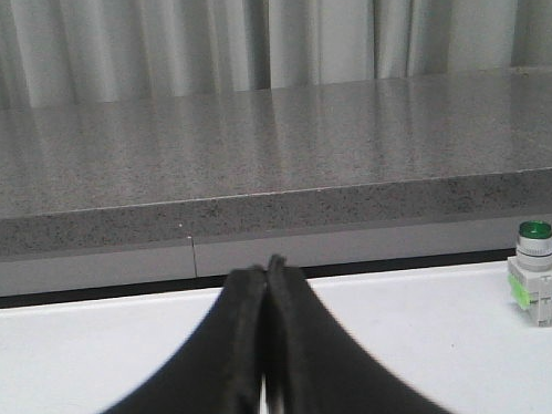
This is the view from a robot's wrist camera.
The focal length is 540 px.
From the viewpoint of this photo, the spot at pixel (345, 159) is 59.8 cm away.
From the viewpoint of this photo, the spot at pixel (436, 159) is 57.1 cm away.
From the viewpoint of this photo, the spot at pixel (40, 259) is 52.6 cm away.
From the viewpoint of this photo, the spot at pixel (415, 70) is 112.5 cm away.
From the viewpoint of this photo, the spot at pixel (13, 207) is 53.0 cm away.
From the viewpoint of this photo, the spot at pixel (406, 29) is 109.3 cm away.
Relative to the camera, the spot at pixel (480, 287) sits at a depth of 51.4 cm.
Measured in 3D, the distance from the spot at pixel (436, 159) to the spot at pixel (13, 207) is 42.9 cm.
